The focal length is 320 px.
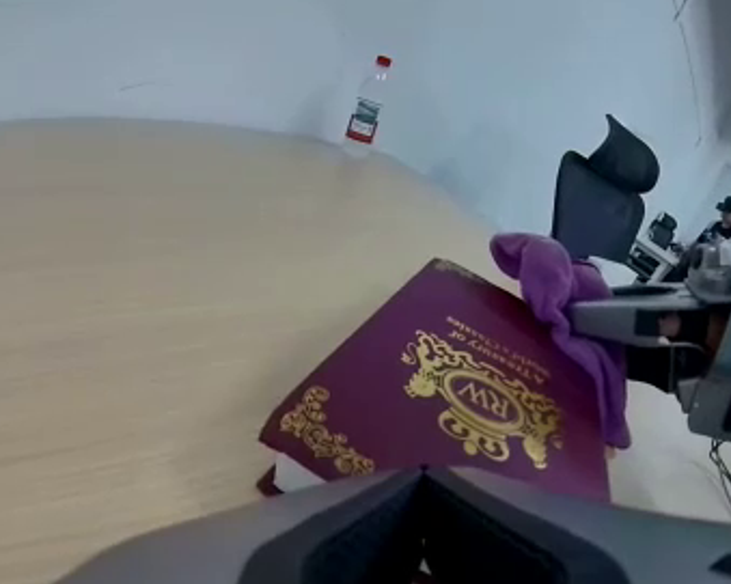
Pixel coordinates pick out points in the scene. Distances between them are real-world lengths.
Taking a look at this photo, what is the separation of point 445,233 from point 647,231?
3924 mm

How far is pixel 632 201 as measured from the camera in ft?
2.913

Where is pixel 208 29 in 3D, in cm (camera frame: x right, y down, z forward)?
(-33.0, -52.6, 53.4)

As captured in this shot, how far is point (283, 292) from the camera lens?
259 millimetres

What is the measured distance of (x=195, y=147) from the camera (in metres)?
0.496

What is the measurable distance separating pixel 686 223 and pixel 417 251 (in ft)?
16.937

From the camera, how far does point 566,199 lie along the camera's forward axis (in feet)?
2.565

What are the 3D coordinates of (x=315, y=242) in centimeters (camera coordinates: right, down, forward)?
(-5.3, -5.2, 34.3)

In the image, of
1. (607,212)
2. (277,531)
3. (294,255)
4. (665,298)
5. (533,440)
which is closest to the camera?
(277,531)

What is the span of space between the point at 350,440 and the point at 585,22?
5.260 feet

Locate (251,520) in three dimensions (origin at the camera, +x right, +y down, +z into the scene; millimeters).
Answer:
(-30, 57, 70)

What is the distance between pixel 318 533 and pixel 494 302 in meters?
0.221

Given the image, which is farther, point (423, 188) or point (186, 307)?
point (423, 188)

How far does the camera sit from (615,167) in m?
0.774

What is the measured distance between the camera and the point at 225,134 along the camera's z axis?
608mm

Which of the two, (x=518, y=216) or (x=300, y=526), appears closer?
(x=300, y=526)

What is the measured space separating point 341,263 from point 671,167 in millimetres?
3705

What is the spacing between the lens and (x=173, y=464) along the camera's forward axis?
0.130 m

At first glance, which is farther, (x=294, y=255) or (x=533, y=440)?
(x=294, y=255)

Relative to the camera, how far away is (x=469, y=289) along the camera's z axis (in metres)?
0.252

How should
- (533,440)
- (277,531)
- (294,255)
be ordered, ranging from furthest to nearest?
(294,255)
(533,440)
(277,531)

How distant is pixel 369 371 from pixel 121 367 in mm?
139

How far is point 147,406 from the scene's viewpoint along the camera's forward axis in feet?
0.489
